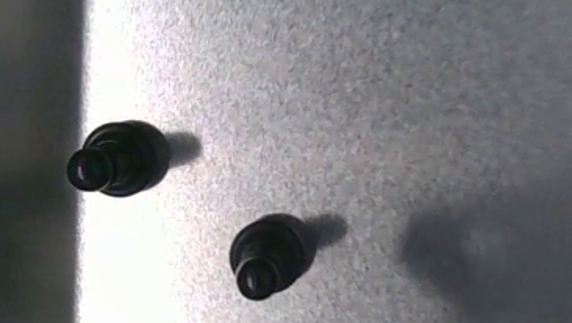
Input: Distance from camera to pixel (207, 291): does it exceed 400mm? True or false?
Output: false
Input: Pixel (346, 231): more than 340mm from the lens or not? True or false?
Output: false
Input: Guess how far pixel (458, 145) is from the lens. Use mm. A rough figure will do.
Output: 141mm
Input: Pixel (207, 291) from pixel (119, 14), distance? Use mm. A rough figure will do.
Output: 63mm
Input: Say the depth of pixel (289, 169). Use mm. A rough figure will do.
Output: 145mm
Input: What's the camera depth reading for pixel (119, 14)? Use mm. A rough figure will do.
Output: 144mm
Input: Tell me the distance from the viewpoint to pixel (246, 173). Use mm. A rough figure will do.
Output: 146mm
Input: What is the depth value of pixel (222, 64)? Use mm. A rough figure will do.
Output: 144mm
